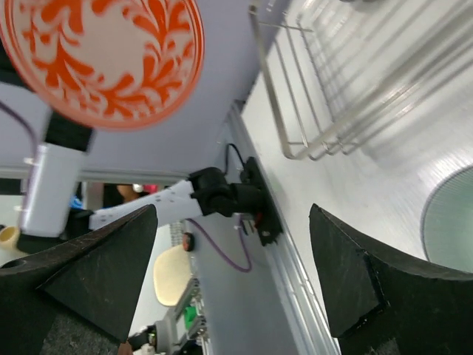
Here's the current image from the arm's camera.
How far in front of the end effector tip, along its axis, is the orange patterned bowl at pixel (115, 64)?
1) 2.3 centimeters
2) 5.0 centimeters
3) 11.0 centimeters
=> 3
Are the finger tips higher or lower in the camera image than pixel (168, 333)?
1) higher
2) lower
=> 1
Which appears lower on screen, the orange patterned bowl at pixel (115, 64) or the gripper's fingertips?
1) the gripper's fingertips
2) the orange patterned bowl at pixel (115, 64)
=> 1
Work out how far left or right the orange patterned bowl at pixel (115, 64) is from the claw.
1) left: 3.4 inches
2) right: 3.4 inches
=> 1
